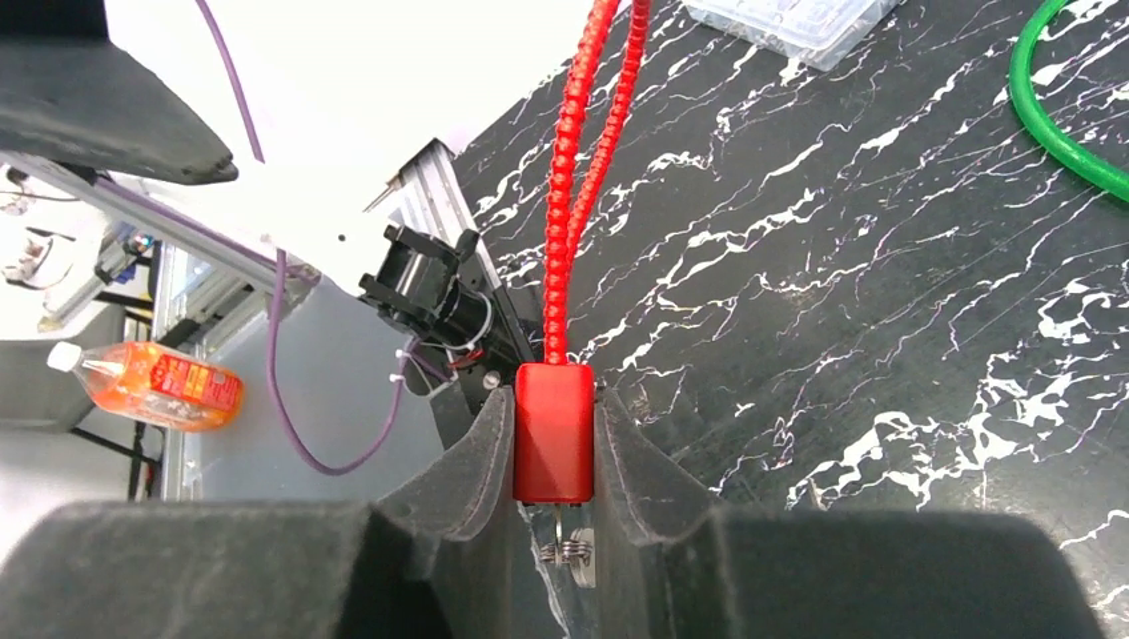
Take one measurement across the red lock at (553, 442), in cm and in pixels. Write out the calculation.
Real size ≈ 3.0 cm
Edges: (553, 502), (555, 365)
Size in pixels = √((555 − 553)² + (502 − 365)²) = 137 px
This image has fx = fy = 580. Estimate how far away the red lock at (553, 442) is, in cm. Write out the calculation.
Depth = focal length × real size / size in pixels = 580 × 3.0 / 137 = 12.7 cm
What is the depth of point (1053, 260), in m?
0.36
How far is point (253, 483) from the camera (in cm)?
69.9
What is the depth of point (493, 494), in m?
0.08
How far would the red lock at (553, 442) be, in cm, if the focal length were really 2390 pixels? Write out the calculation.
Depth = focal length × real size / size in pixels = 2390 × 3.0 / 137 = 52.3 cm
